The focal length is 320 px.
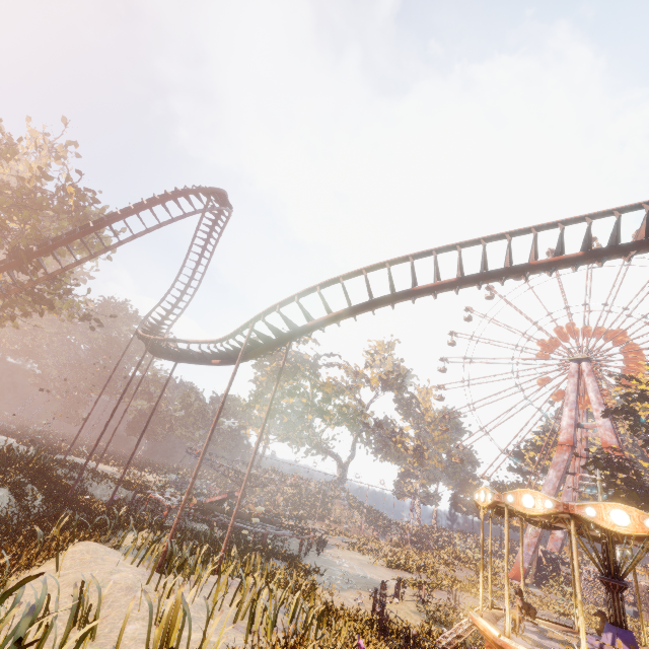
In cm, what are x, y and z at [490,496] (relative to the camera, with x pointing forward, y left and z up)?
(1083, -553, -574)

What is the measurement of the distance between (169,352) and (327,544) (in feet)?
63.8

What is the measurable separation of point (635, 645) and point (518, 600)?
3.12m

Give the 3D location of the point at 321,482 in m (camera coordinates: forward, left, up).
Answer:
(57.41, 0.45, -27.90)

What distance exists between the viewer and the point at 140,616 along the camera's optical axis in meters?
6.84

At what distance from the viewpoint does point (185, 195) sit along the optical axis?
22.4 metres

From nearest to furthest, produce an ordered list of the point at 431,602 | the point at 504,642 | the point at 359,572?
the point at 504,642 < the point at 431,602 < the point at 359,572

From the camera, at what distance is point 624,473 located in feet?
80.5

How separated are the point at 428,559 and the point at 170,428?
67765 millimetres

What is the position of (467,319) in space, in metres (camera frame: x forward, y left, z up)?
(61.69, -27.28, 0.87)

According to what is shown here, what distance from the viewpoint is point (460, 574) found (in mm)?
30188

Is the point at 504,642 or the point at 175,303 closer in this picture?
the point at 504,642

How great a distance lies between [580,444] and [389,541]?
2800 centimetres

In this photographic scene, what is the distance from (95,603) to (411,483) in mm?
80728

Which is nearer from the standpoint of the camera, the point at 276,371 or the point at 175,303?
the point at 175,303

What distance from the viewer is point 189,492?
1139cm

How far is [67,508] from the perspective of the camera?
15.8 metres

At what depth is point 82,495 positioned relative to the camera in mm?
18859

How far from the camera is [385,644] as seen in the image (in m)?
10.5

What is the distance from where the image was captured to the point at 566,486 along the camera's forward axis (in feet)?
138

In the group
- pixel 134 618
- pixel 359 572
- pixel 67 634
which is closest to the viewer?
pixel 67 634

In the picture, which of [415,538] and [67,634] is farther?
[415,538]

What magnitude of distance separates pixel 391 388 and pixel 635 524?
59.0m
